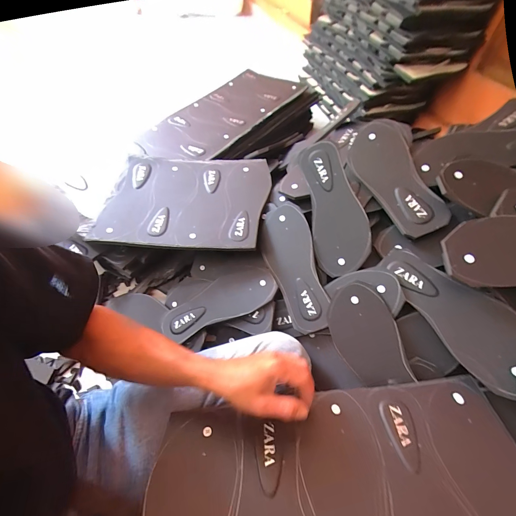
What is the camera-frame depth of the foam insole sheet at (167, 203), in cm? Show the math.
Edge pixels: (105, 202), (264, 205)
Real span parallel to the image plane ≈ 35.2 cm
Apparent span = sqrt((264 - 105)^2 + (205 - 202)^2) = 159 px
Focal length ≈ 260 px
Distance = focal length * real span / apparent span = 260 * 35.2 / 159 = 57.6 cm
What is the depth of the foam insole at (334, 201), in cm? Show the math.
Edge pixels: (324, 140), (348, 273)
Real span parallel to the image plane ≈ 24.9 cm
Apparent span = sqrt((348 - 324)^2 + (273 - 140)^2) = 135 px
Distance = focal length * real span / apparent span = 260 * 24.9 / 135 = 48.0 cm
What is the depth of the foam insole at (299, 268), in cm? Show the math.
Edge pixels: (276, 207), (312, 333)
Real span parallel to the image plane ≈ 25.4 cm
Apparent span = sqrt((312 - 276)^2 + (333 - 207)^2) = 131 px
Distance = focal length * real span / apparent span = 260 * 25.4 / 131 = 50.4 cm
